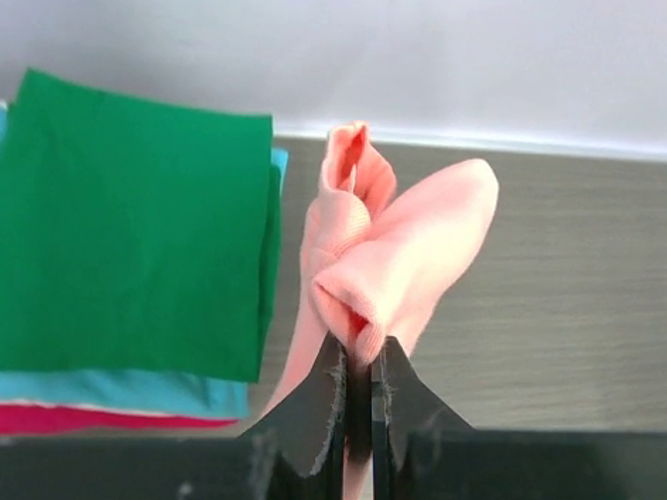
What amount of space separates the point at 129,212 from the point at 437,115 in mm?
357

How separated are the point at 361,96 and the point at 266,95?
0.313ft

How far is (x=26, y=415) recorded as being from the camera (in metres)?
0.40

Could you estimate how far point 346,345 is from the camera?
12.7 centimetres

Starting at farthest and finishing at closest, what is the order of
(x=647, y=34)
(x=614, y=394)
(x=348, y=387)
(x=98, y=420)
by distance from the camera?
(x=614, y=394)
(x=647, y=34)
(x=98, y=420)
(x=348, y=387)

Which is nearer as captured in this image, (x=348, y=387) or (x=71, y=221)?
(x=348, y=387)

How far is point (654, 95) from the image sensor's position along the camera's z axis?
1.927 feet

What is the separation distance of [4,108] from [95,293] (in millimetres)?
182

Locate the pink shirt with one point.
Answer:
(390, 246)

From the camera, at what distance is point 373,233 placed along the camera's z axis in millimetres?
158

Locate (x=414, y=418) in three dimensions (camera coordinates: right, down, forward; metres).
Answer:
(0.013, 0.026, 0.084)

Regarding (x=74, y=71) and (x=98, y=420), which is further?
(x=74, y=71)

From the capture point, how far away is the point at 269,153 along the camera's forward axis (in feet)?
1.42

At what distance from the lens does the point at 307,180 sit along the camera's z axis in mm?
596

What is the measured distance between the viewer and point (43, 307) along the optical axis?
1.190 feet

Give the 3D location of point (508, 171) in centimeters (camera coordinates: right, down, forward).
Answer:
(20.6, -9.2, 64.4)

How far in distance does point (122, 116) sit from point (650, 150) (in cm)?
62.6

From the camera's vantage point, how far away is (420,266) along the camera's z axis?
0.15m
